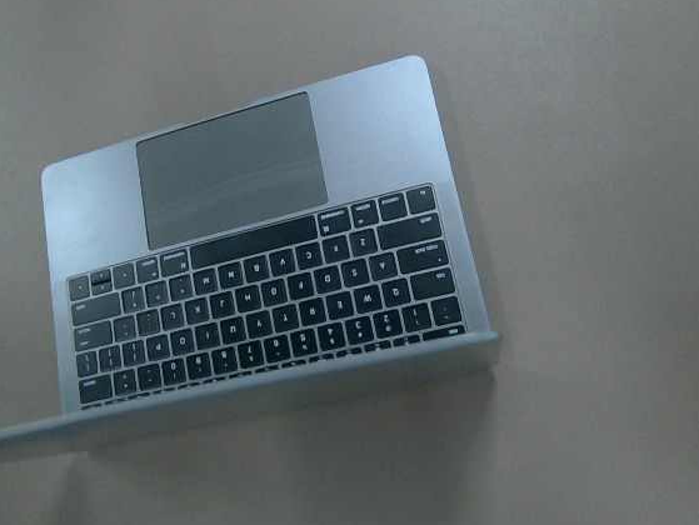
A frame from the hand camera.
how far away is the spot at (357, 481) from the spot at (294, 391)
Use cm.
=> ~17.6 cm
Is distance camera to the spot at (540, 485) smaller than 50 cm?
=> yep
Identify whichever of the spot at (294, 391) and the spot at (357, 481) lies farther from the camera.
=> the spot at (357, 481)
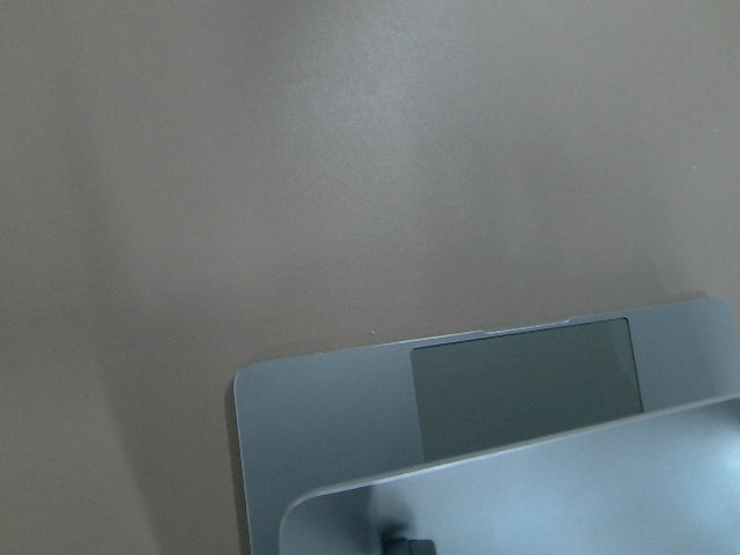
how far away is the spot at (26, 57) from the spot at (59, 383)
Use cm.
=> ~14.1 cm
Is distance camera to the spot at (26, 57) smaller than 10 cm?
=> nope
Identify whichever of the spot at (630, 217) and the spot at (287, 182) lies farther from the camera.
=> the spot at (630, 217)
